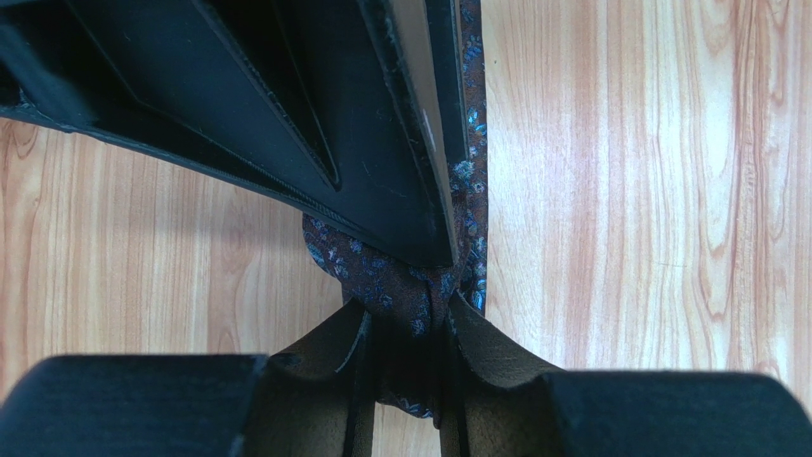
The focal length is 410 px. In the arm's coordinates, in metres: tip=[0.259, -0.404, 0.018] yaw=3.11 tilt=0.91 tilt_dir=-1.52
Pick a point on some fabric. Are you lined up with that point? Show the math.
Fabric: at (401, 286)
Where the gripper would land if lowered vertically: (412, 282)
Gap right in the picture ≈ 0.001 m
Gap up in the picture ≈ 0.003 m
Picture right, in the arm's axes = (cos(yaw), sin(yaw)) = (cos(3.11), sin(3.11)) = (-1.000, 0.032)
Picture up, in the arm's axes = (-sin(yaw), cos(yaw)) = (-0.032, -1.000)
Move = gap right * picture right + gap up * picture up = 0.001 * (-1.000, 0.032) + 0.003 * (-0.032, -1.000) = (-0.001, -0.003) m
Target = tip + move = (0.259, -0.404) + (-0.001, -0.003) = (0.258, -0.407) m
Distance to move = sqrt((-0.001)^2 + (-0.003)^2) = 0.003 m
Lined up (within 0.02 m)? 0.003 < 0.02, so yes
